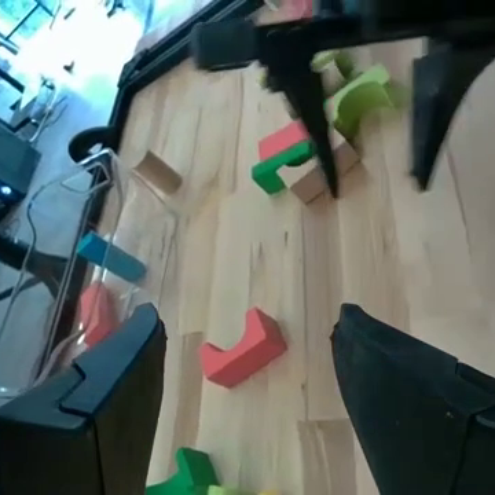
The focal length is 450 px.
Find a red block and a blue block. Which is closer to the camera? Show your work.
Red block: pixel (231, 365), depth ≈ 33.5 cm
Blue block: pixel (121, 263), depth ≈ 49.3 cm
Depths: 33.5 < 49.3
Closer to the camera: red block
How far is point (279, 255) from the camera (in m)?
0.390
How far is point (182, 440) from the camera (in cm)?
36.5
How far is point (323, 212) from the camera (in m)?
0.379
